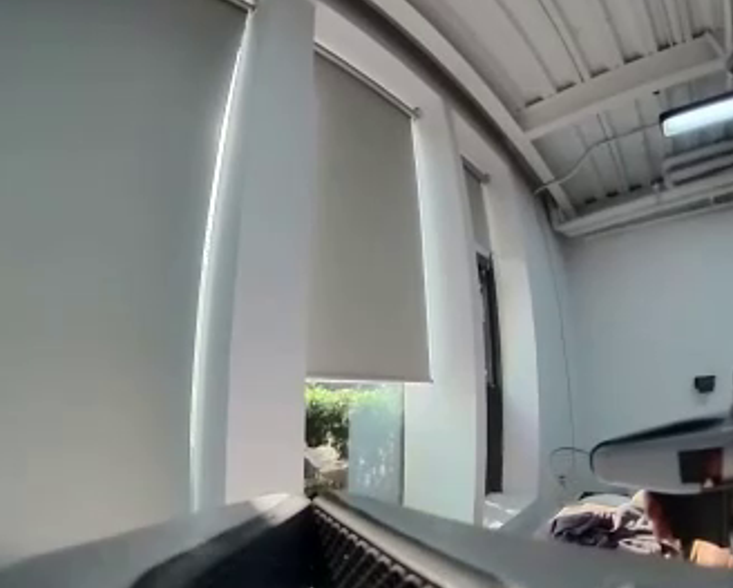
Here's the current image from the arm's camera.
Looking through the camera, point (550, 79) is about 2.0m away.
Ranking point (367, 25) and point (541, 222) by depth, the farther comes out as point (541, 222).
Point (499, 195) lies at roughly 2.4m from the camera.
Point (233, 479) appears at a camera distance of 0.6m.
